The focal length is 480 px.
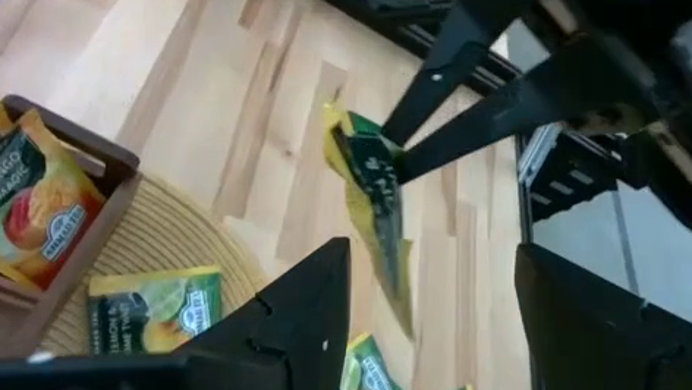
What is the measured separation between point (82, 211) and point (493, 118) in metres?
0.241

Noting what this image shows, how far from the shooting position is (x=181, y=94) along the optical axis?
38.3 centimetres

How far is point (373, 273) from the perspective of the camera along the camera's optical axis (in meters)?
0.404

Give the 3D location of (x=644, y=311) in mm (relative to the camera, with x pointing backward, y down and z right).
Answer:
(-68, 18, 46)

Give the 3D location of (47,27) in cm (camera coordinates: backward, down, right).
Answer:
(-35.3, -11.9, -20.9)

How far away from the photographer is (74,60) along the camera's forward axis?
35.2cm

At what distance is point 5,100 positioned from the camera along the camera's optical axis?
257 mm

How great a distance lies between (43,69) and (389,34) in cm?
33.9

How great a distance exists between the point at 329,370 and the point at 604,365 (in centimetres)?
4.5

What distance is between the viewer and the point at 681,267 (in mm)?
2406

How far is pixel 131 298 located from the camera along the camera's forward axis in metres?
0.305

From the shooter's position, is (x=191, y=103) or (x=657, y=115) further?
(x=191, y=103)

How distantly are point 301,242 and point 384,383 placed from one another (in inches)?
4.90

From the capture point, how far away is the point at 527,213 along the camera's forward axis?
0.545m

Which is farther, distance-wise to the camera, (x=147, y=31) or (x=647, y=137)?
(x=147, y=31)

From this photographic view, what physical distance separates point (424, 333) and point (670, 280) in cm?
250.8

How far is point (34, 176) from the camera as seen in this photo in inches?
9.77

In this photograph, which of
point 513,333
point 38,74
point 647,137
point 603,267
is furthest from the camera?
point 603,267

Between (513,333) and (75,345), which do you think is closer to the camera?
(75,345)

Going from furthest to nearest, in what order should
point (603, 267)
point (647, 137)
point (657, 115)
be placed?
point (603, 267) → point (647, 137) → point (657, 115)

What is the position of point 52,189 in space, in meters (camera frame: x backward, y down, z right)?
(-0.259, -0.003, -0.150)

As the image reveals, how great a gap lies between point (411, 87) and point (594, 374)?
3.44 inches

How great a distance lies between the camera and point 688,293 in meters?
2.332
